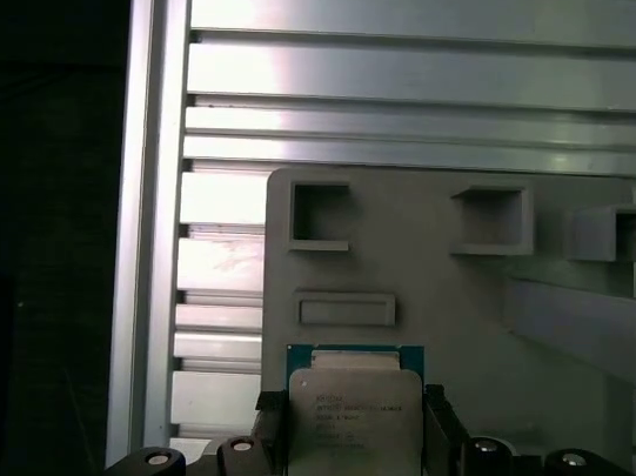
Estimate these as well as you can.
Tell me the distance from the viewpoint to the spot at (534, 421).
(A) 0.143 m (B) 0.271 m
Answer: B
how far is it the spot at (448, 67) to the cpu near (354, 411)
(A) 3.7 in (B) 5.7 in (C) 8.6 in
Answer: C
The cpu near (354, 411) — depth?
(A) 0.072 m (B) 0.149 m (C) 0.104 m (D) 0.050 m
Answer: B
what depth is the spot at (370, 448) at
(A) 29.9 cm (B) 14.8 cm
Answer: B
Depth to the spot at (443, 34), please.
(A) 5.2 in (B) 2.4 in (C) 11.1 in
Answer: C
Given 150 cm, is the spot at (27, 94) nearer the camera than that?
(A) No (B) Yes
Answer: B
